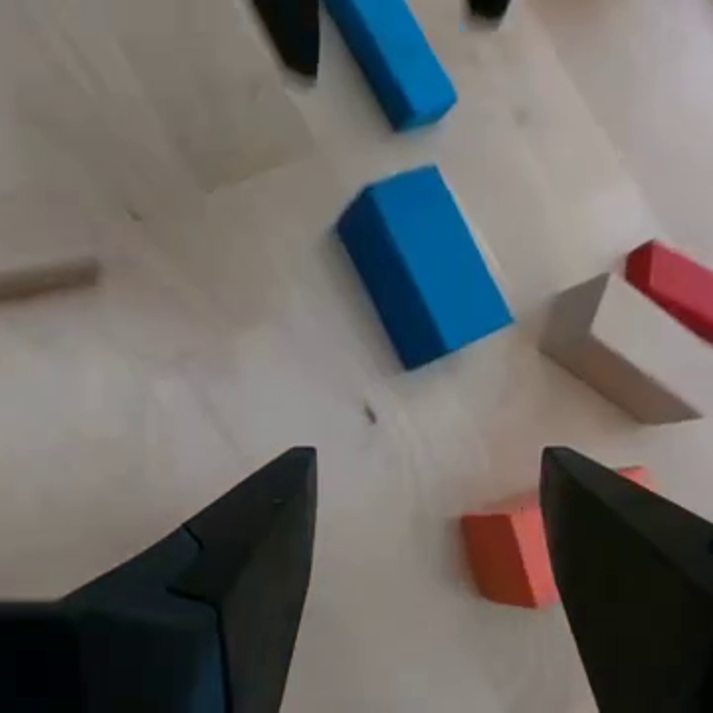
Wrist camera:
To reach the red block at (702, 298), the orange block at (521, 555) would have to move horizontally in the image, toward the right.
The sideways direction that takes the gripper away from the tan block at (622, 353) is left.
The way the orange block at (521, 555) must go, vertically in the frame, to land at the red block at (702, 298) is up.
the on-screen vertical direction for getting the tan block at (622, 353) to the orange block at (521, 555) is down
